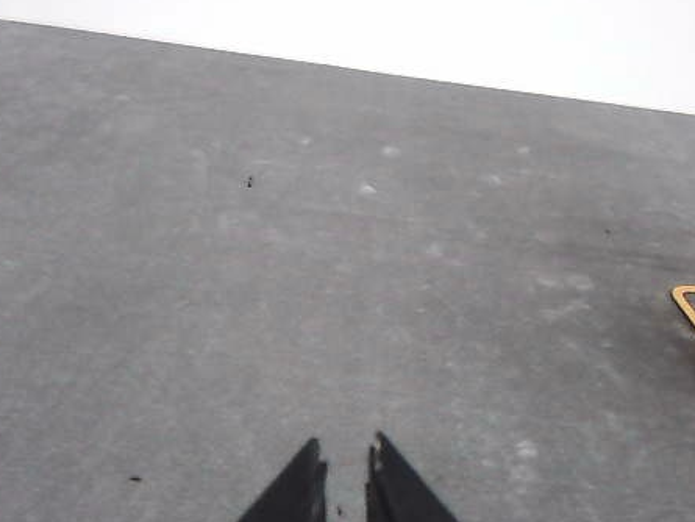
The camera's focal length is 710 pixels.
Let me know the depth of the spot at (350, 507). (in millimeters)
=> 250 millimeters.
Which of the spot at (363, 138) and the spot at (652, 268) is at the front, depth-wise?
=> The spot at (652, 268).
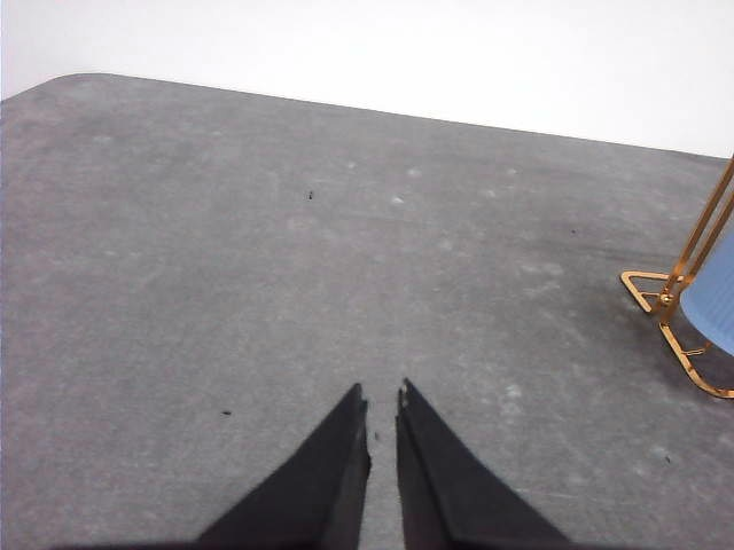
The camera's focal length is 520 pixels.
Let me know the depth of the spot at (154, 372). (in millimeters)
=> 267 millimeters.
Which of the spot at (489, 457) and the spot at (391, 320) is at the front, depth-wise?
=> The spot at (489, 457).
